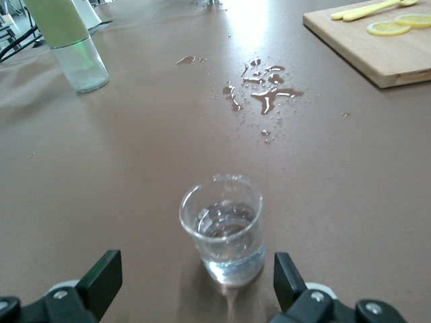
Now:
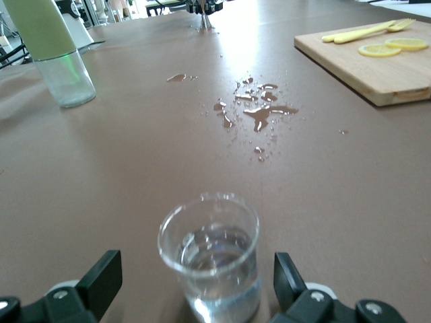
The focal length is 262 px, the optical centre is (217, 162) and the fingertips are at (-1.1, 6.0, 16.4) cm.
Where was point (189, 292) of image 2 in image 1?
[205, 255]
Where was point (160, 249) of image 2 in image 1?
[181, 220]
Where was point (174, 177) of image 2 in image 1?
[189, 160]
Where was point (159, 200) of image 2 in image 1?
[177, 180]
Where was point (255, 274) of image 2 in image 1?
[259, 242]
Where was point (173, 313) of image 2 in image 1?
[191, 274]
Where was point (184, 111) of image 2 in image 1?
[195, 95]
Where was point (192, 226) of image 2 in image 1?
[206, 203]
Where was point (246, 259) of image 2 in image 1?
[251, 227]
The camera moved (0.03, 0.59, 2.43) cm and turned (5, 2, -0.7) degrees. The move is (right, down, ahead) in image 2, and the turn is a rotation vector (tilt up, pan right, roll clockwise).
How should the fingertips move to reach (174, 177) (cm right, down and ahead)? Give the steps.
Same point in image 1: (189, 160)
Lens distortion: small
With the camera's turn undone = (189, 160) rotated by (-5, -2, 0.7) degrees = (179, 183)
Shift in y = 183 - 177 = 6 px, too small to triangulate
Depth by eye ≈ 25.6 cm
Right of the camera = (x - centre x) · depth / focal length = (174 - 217) · 25.6 / 262 = -4.2 cm
Down from the camera = (y - centre y) · depth / focal length = (177 - 162) · 25.6 / 262 = 1.5 cm
Offset = (right, down, depth) - fingertips = (-4.2, 1.5, 25.6) - (-1.1, 6.0, 16.4) = (-3.1, -4.5, 9.2) cm
If I closed now, would that point be between the fingertips? no
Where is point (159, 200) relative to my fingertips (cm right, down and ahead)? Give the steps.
Same point in image 1: (177, 180)
Lens distortion: small
With the camera's turn undone = (177, 180) rotated by (-5, -2, 0.7) degrees = (167, 203)
Shift in x = 167 - 159 = 8 px, too small to triangulate
Depth by eye ≈ 23.4 cm
Right of the camera = (x - centre x) · depth / focal length = (159 - 217) · 23.4 / 262 = -5.2 cm
Down from the camera = (y - centre y) · depth / focal length = (200 - 162) · 23.4 / 262 = 3.4 cm
Offset = (right, down, depth) - fingertips = (-5.2, 3.4, 23.4) - (-1.1, 6.0, 16.4) = (-4.1, -2.6, 7.0) cm
If I closed now, would that point be between the fingertips? no
